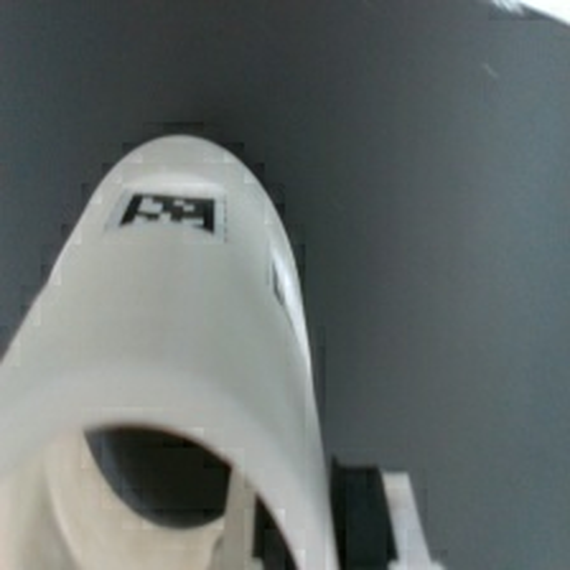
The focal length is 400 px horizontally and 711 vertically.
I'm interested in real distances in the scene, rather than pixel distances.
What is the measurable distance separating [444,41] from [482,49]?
0.053ft

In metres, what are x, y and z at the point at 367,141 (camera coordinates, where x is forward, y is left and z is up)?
(0.159, -0.031, 0.031)

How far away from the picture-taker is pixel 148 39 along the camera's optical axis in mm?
151

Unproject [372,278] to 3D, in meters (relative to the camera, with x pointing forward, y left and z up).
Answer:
(0.166, -0.035, 0.000)

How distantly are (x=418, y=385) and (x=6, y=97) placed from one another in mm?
174

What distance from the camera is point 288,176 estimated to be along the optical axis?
0.521 feet

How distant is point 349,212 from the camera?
0.532 feet

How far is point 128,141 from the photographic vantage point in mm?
155

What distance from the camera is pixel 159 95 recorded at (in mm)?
153

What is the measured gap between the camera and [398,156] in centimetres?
16.2

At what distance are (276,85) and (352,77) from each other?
3.0 centimetres

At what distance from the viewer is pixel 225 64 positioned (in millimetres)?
154

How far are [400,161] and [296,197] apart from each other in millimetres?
43

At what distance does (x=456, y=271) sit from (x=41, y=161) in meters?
0.167

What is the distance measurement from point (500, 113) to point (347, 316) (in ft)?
0.253

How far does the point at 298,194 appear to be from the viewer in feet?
0.524

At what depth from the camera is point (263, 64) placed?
0.503ft

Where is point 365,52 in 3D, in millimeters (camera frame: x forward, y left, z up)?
(155, -29, 49)
